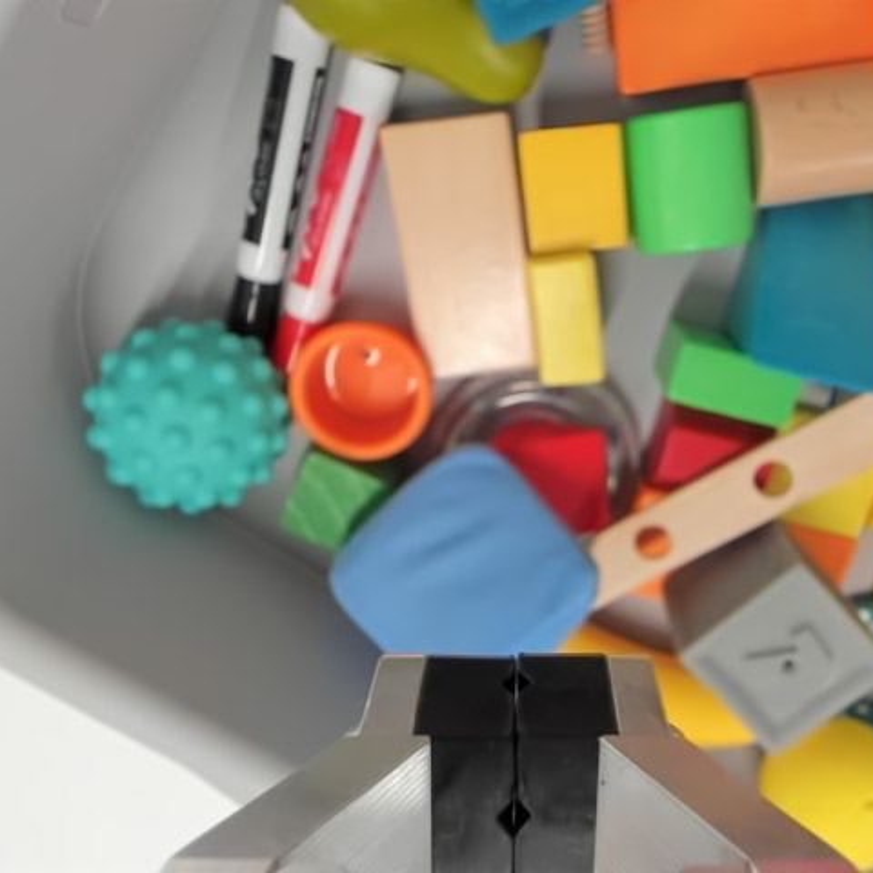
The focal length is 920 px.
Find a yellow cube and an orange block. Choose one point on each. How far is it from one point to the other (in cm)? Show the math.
Yellow cube: at (571, 164), depth ≈ 31.3 cm
Orange block: at (673, 44), depth ≈ 31.2 cm
Difference across the image ≈ 5.2 cm
Depth difference = 31.3 − 31.2 = 0.1 cm
Total distance = √(difference across the image² + depth difference²) = √(5.2² + 0.1²) = 5.2 cm
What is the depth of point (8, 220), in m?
0.281
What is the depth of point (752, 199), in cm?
32.1
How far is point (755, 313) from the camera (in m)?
0.318
